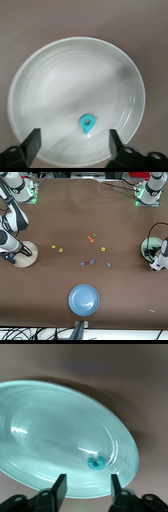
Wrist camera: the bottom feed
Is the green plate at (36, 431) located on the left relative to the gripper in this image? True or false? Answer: true
